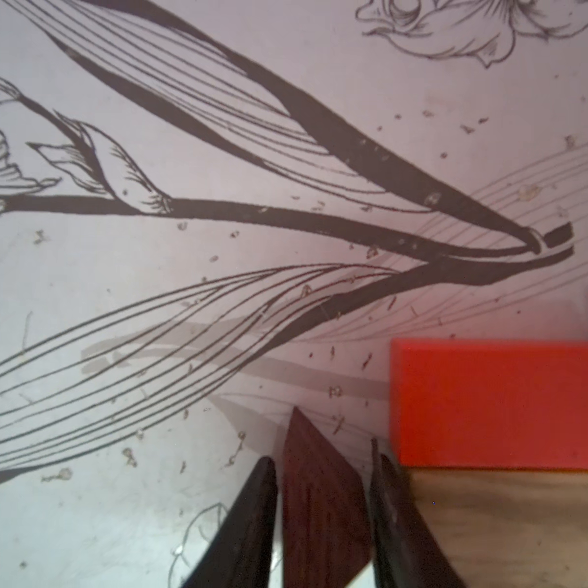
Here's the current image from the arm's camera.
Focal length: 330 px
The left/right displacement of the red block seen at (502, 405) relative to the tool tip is 46 millimetres to the right.
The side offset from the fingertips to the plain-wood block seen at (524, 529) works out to 52 millimetres to the right.
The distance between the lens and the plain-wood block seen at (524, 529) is 85 millimetres.
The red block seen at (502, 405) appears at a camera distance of 85 millimetres.
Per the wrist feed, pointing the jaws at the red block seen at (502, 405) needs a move up.
